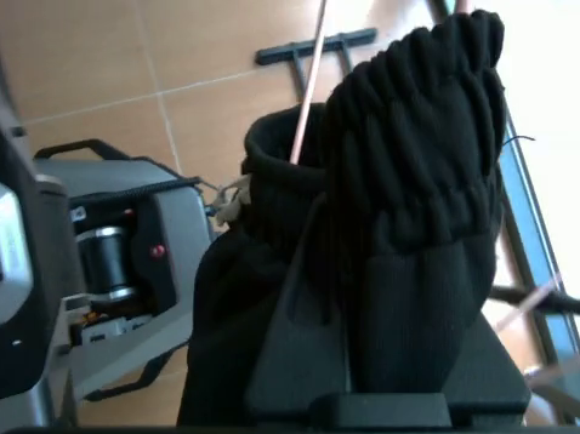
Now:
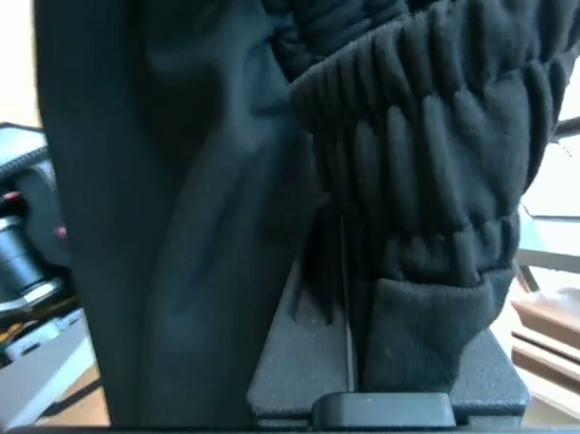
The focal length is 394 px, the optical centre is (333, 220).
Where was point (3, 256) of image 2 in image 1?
[105, 256]
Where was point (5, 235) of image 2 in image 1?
[113, 241]
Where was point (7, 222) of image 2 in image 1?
[117, 231]
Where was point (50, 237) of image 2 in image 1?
[145, 252]
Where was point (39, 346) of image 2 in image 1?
[104, 337]
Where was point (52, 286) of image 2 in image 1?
[129, 292]
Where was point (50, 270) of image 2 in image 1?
[132, 279]
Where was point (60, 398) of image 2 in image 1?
[102, 388]
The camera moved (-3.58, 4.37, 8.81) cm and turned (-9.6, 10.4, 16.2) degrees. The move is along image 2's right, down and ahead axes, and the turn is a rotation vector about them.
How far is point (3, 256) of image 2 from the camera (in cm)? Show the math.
Same point in image 1: (105, 256)
Lens distortion: too large to triangulate
Estimated depth ≈ 76.4 cm
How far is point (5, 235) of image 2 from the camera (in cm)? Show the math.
Same point in image 1: (113, 241)
Lens distortion: too large to triangulate
Estimated depth ≈ 77.1 cm
